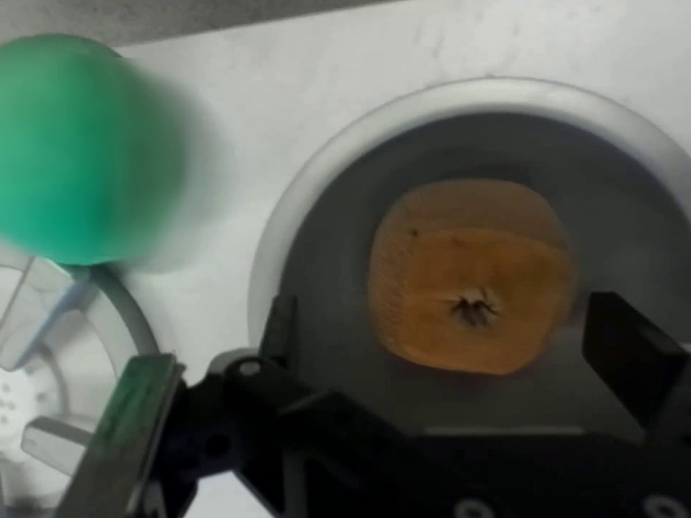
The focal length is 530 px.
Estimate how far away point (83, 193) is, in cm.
14.3
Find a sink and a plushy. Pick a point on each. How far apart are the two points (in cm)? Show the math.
Sink: at (640, 216), depth ≈ 16.9 cm
Plushy: at (472, 280), depth ≈ 17.0 cm
Gap across the image ≈ 5.8 cm
Depth gap = 17.0 - 16.9 = 0.1 cm
Straight-line distance = √(gap across the image² + depth gap²) = √(5.8² + 0.1²) = 5.8 cm
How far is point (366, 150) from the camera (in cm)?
17.6
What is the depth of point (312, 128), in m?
0.182
